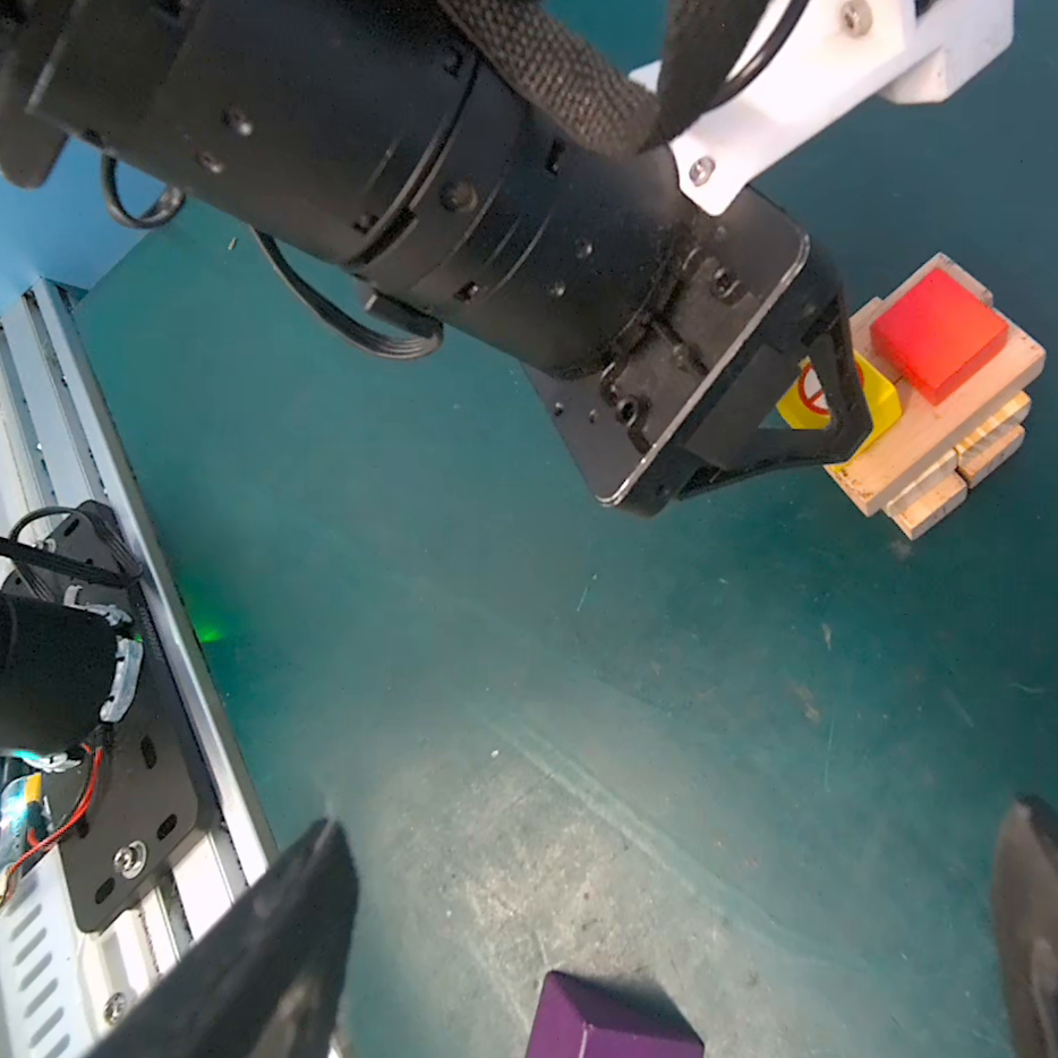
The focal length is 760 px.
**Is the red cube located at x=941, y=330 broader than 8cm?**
Nope

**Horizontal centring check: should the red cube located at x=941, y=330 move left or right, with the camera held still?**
Left

